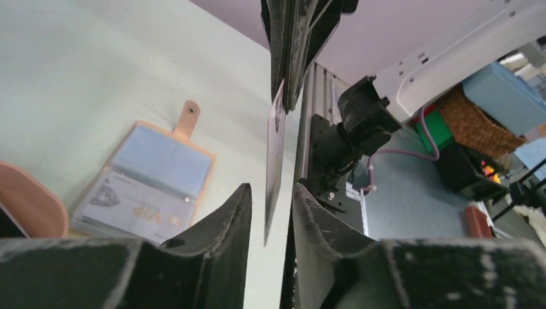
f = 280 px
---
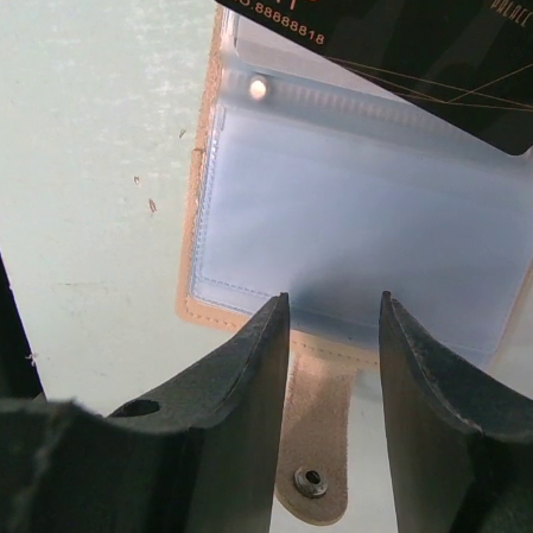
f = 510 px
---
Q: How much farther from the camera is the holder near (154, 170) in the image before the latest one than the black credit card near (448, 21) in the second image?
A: 20 centimetres
